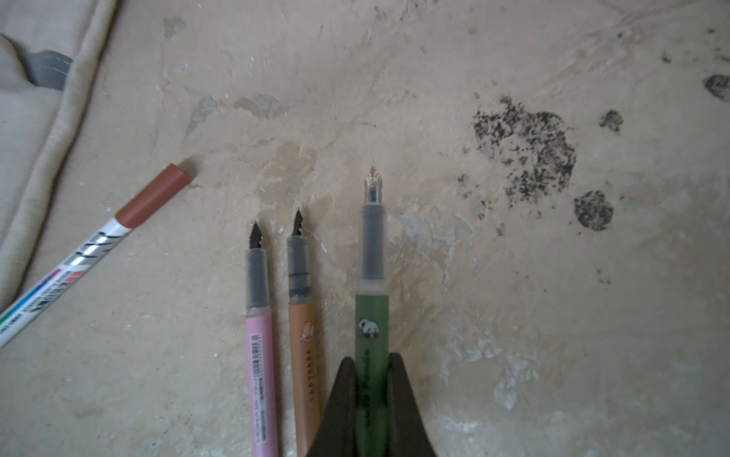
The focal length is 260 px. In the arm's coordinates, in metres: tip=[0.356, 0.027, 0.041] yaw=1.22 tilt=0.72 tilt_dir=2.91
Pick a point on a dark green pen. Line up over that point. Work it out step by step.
Dark green pen: at (376, 368)
Going straight down, the gripper lands at: (361, 373)
Error right in the picture ≈ 0.006 m
Error up in the picture ≈ 0.006 m
Picture right, in the arm's axes = (cos(yaw), sin(yaw)) = (cos(1.22), sin(1.22)) = (0.344, 0.939)
Picture up, in the arm's axes = (-sin(yaw), cos(yaw)) = (-0.939, 0.344)
Move = error right * picture right + error up * picture up = 0.006 * (0.344, 0.939) + 0.006 * (-0.939, 0.344) = (-0.004, 0.008) m
Target = tip + move = (0.356, 0.027) + (-0.004, 0.008) = (0.352, 0.035) m
Length of the move = sqrt((-0.004)^2 + 0.008^2) = 0.009 m
Lined up already (within 0.02 m)? 0.009 < 0.02, so yes
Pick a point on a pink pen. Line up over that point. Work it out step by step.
Pink pen: at (259, 329)
Going straight down, the gripper lands at: (361, 373)
Error right in the picture ≈ -0.049 m
Error up in the picture ≈ 0.013 m
Picture right, in the arm's axes = (cos(yaw), sin(yaw)) = (cos(1.22), sin(1.22)) = (0.344, 0.939)
Picture up, in the arm's axes = (-sin(yaw), cos(yaw)) = (-0.939, 0.344)
Move = error right * picture right + error up * picture up = -0.049 * (0.344, 0.939) + 0.013 * (-0.939, 0.344) = (-0.029, -0.042) m
Target = tip + move = (0.356, 0.027) + (-0.029, -0.042) = (0.327, -0.015) m
Length of the move = sqrt((-0.029)^2 + (-0.042)^2) = 0.051 m
Lined up already (within 0.02 m)? 0.051 >= 0.02, so no
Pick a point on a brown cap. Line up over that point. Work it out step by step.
Brown cap: at (168, 183)
Going straight down, the gripper lands at: (361, 373)
Error right in the picture ≈ -0.106 m
Error up in the picture ≈ 0.083 m
Picture right, in the arm's axes = (cos(yaw), sin(yaw)) = (cos(1.22), sin(1.22)) = (0.344, 0.939)
Picture up, in the arm's axes = (-sin(yaw), cos(yaw)) = (-0.939, 0.344)
Move = error right * picture right + error up * picture up = -0.106 * (0.344, 0.939) + 0.083 * (-0.939, 0.344) = (-0.114, -0.071) m
Target = tip + move = (0.356, 0.027) + (-0.114, -0.071) = (0.242, -0.044) m
Length of the move = sqrt((-0.114)^2 + (-0.071)^2) = 0.134 m
Lined up already (within 0.02 m)? 0.134 >= 0.02, so no
